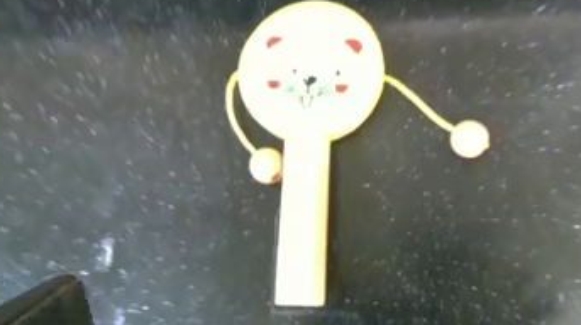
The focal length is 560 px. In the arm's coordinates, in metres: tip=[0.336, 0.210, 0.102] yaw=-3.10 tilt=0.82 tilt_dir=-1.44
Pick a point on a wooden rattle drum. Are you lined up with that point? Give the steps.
Wooden rattle drum: at (309, 77)
Going straight down, the gripper lands at: (405, 266)
Error right in the image ≈ -0.032 m
Error up in the image ≈ 0.064 m
Image right, in the arm's axes = (cos(yaw), sin(yaw)) = (cos(-3.10), sin(-3.10)) = (-0.999, -0.042)
Image up, in the arm's axes = (-sin(yaw), cos(yaw)) = (0.042, -0.999)
Move = error right · image right + error up · image up = -0.032 · (-0.999, -0.042) + 0.064 · (0.042, -0.999) = (0.035, -0.063) m
Goal = tip + move = (0.336, 0.210) + (0.035, -0.063) = (0.371, 0.147) m
Distance to move = √(0.035² + (-0.063)²) = 0.072 m
Lined up (within 0.02 m)? 0.072 ≥ 0.02, so no
